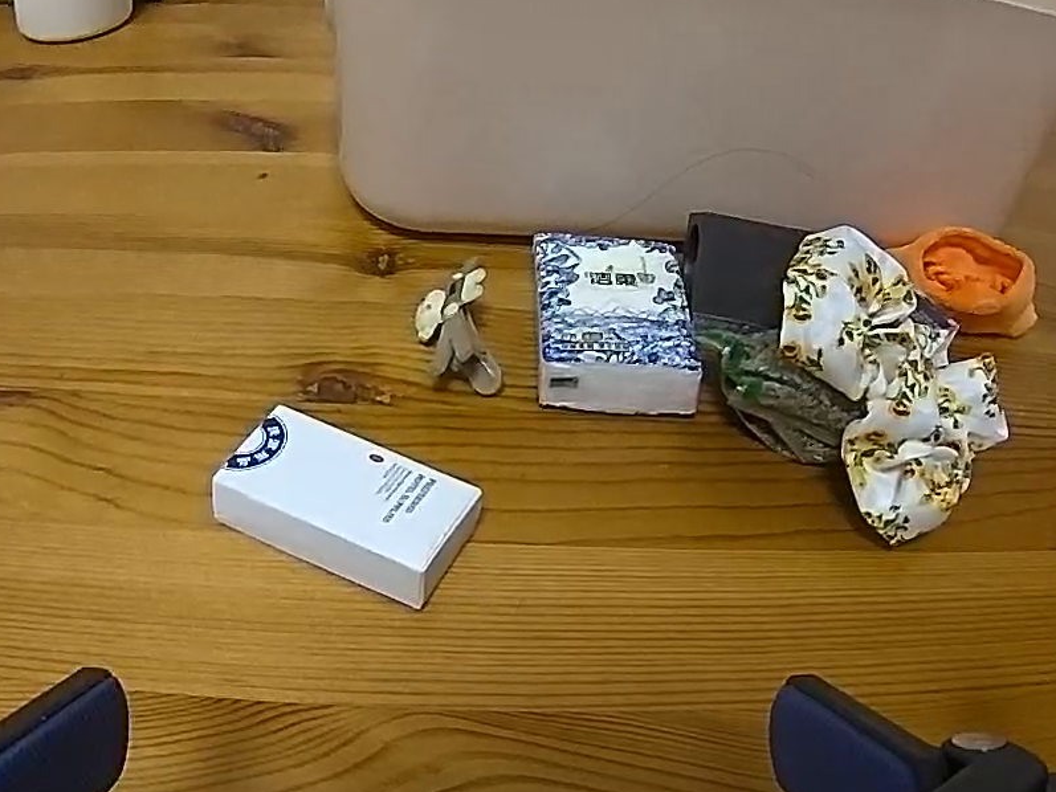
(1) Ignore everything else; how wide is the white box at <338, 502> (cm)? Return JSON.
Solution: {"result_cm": 3.4}
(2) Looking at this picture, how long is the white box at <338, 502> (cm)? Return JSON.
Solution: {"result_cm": 6.1}
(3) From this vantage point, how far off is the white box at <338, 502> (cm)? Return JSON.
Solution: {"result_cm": 23.4}
